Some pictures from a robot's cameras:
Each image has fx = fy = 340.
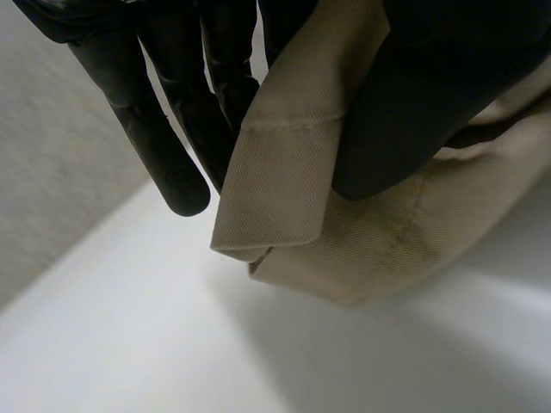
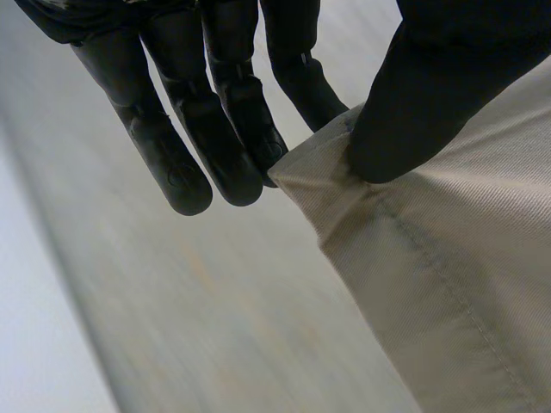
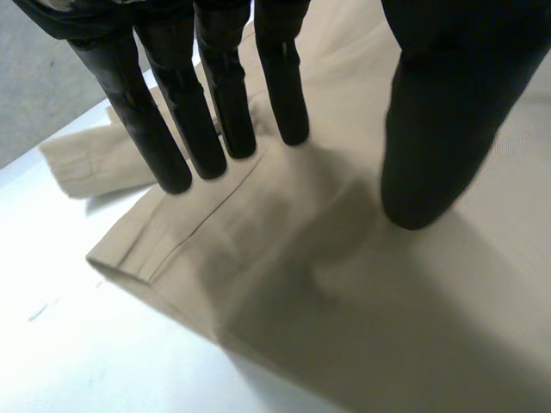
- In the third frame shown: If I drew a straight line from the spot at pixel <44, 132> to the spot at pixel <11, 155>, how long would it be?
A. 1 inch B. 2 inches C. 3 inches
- C
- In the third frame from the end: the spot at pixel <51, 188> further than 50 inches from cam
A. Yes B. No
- B
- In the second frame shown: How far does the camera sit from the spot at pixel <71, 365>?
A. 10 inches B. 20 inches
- B
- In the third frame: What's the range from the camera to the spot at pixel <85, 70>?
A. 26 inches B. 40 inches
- A
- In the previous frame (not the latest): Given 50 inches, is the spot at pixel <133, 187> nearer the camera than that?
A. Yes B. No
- A
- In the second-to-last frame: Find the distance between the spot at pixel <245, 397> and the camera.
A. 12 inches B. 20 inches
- B
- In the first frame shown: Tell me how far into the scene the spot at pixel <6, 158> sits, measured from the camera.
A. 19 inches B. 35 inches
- A
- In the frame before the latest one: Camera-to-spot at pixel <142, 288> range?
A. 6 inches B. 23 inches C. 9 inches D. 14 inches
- B
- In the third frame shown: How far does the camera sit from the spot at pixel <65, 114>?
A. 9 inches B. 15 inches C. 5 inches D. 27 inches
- D
